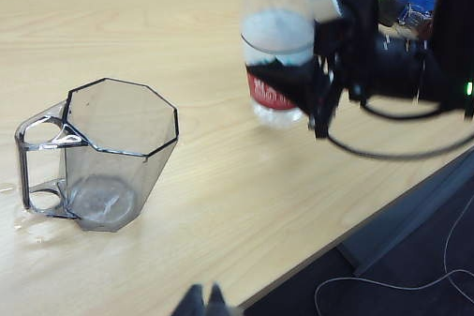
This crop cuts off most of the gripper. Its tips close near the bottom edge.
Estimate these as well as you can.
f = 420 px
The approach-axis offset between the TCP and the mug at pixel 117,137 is 231 mm.
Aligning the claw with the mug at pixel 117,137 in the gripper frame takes 97 mm left and 91 mm down.
